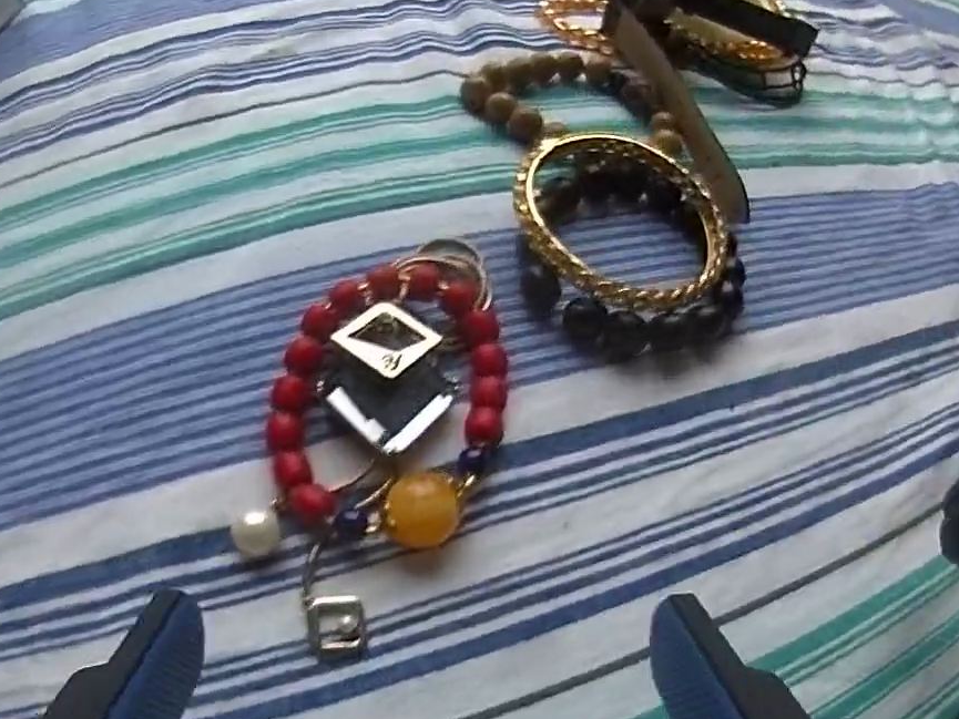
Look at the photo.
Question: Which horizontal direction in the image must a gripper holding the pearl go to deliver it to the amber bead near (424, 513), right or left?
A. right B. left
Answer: A. right

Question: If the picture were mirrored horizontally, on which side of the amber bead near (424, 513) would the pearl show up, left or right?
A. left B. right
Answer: B. right

